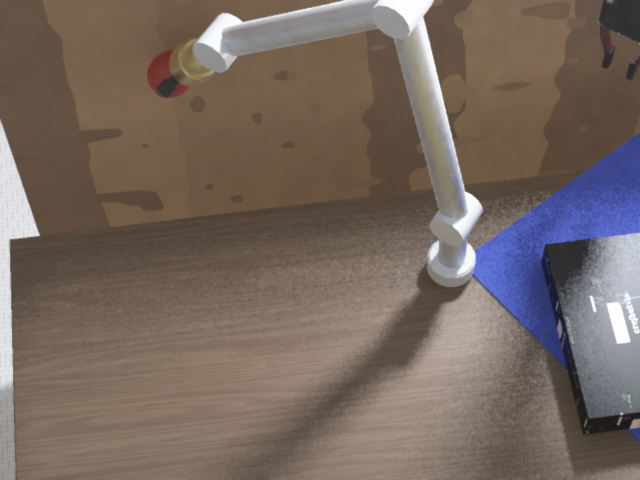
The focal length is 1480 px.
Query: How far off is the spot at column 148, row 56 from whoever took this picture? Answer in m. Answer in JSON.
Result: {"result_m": 2.37}
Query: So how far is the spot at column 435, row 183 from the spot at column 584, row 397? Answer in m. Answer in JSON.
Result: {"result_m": 0.37}
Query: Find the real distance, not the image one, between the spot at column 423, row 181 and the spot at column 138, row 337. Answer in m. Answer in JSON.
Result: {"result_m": 0.77}
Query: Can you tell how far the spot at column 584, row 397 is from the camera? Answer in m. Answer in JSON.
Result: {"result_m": 2.11}
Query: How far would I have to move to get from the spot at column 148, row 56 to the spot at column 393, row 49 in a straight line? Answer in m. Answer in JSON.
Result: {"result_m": 0.40}
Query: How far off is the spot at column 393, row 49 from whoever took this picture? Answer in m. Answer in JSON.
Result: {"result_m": 2.44}
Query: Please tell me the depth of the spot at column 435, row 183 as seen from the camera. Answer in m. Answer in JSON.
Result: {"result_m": 2.09}
